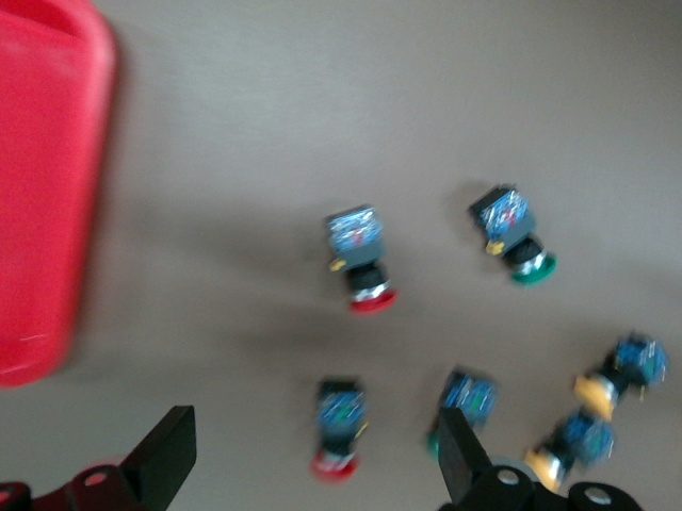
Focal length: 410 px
how much to move the arm left or right and up or down so it lines up with the red tray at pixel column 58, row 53
No need to be exact.
7 in to the left and 7 in up.
Along the approach vector, what's the offset from the TCP to the red tray? No need to be exact.
5 in.
